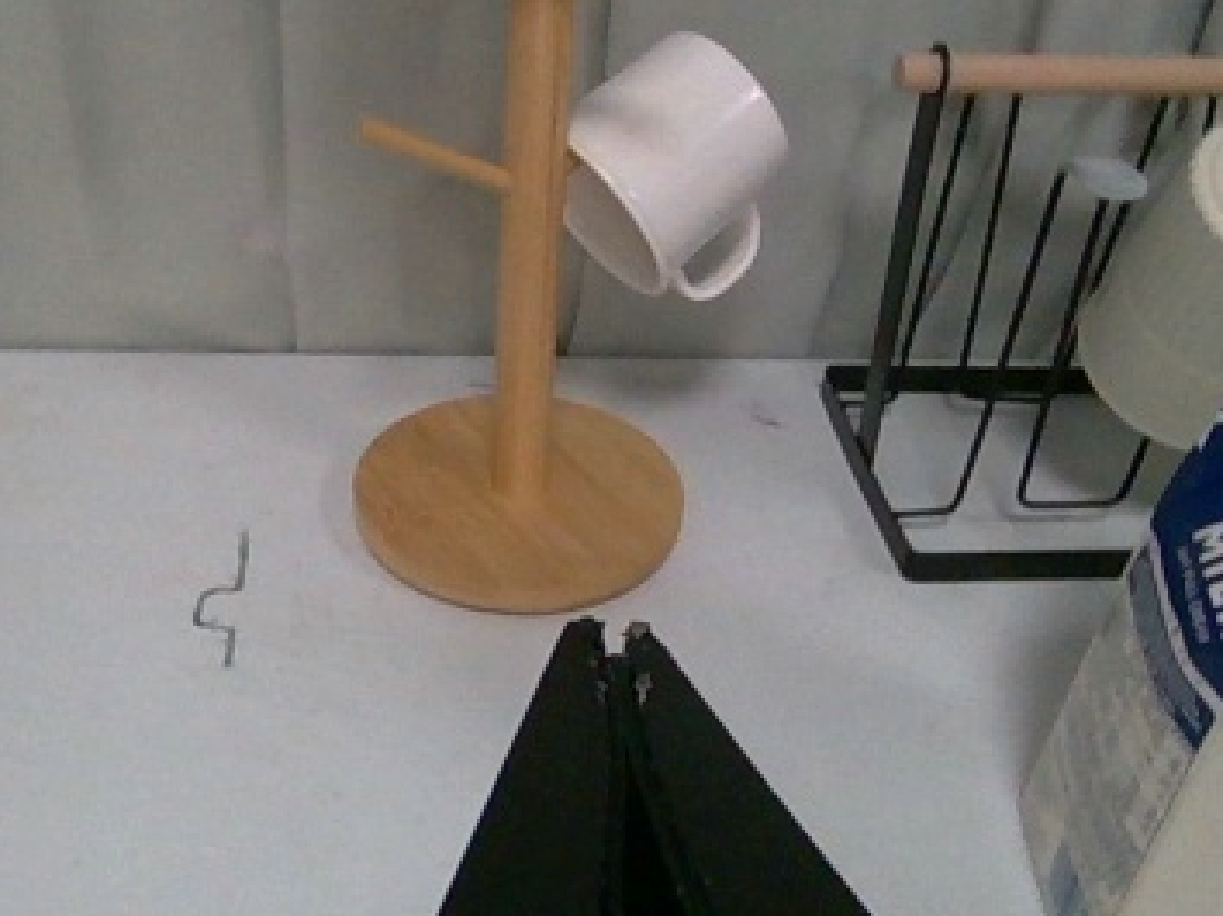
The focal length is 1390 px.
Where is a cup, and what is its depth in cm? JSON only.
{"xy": [675, 139], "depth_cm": 46.0}
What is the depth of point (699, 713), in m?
0.088
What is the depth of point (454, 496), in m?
0.519
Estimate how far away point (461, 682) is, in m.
0.457
